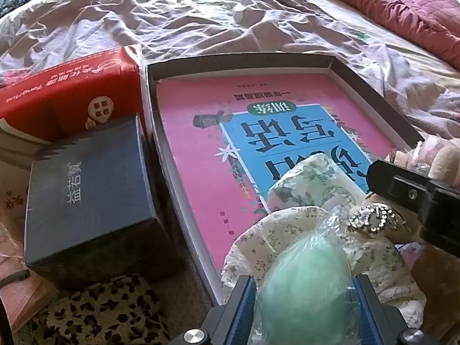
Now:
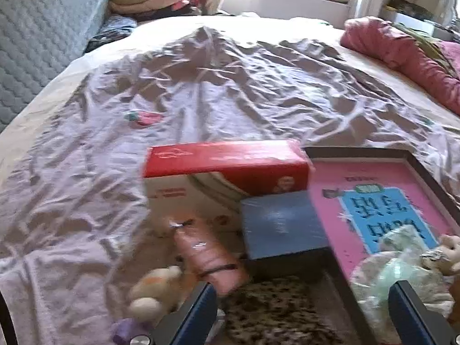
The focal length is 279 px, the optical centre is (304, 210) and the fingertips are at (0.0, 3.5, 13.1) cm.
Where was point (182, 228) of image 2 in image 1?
out of view
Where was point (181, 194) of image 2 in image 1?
out of view
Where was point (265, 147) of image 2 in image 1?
[83, 62]
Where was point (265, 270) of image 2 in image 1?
[70, 274]
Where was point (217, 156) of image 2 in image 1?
[15, 95]
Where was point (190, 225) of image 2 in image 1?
out of view
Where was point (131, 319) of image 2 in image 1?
out of view
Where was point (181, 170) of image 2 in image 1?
out of view
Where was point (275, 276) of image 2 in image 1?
[92, 280]
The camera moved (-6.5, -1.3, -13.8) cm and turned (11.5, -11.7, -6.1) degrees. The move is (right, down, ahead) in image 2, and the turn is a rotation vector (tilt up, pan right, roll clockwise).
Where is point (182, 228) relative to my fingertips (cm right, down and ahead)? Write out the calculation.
Same point in image 1: out of view, so can't triangulate
Estimated depth ≈ 24.1 cm
Right of the camera ≈ -11.4 cm
Down from the camera ≈ 1.7 cm
From the fingertips = (right, down, depth) - fingertips = (-11.4, 1.7, 24.1) - (0.0, 3.5, 13.1) = (-11.4, -1.8, 11.0) cm
Would closing now pinch that exact spot? no
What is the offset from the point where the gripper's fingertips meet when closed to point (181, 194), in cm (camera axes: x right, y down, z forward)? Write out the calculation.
Same point in image 1: out of view, so can't triangulate
Estimated depth ≈ 25.9 cm
Right of the camera ≈ -12.3 cm
Down from the camera ≈ -1.6 cm
From the fingertips = (right, down, depth) - fingertips = (-12.3, -1.6, 25.9) - (0.0, 3.5, 13.1) = (-12.3, -5.1, 12.8) cm
Would closing now pinch that exact spot? no
